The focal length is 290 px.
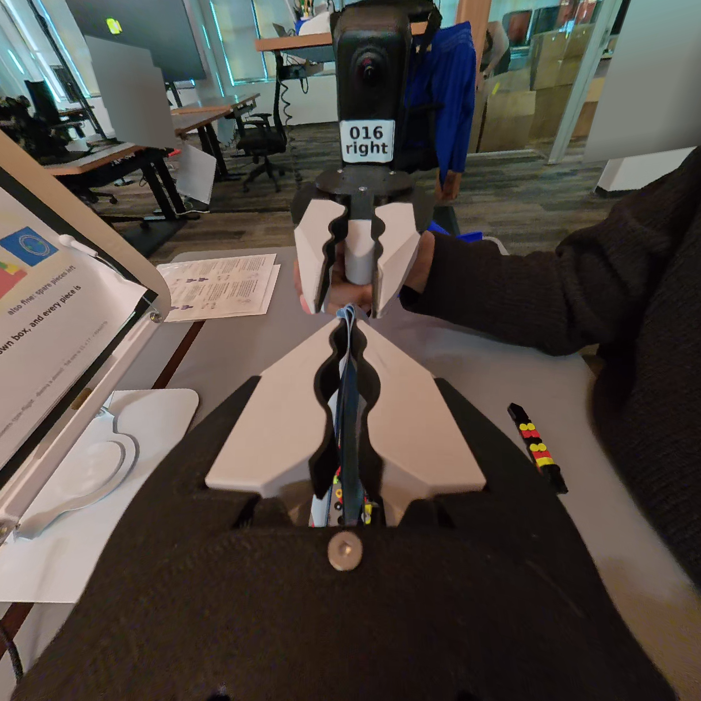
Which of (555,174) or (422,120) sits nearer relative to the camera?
(422,120)

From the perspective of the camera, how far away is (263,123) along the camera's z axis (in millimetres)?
3053

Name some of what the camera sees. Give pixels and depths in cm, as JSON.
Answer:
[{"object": "table", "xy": [474, 364], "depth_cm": 40.7}]

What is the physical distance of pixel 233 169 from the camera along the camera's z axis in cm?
378.4

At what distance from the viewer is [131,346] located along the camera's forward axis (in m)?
0.26

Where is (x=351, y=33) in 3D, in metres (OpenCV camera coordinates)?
(0.001, -0.178, 0.165)

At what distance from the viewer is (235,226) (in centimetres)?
261.8

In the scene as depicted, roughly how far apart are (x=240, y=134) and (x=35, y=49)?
3.40 metres

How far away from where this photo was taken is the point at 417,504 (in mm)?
61

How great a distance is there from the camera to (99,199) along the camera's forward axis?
10.876ft

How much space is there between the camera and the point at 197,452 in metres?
0.07

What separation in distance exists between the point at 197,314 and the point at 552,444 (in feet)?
1.86

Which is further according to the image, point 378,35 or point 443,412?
point 378,35

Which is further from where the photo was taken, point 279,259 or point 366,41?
point 279,259

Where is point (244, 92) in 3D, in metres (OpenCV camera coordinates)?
(-1.762, -4.306, 4.902)

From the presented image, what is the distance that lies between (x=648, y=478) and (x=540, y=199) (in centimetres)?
305.5

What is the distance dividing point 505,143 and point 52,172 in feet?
14.35

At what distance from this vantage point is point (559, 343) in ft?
1.22
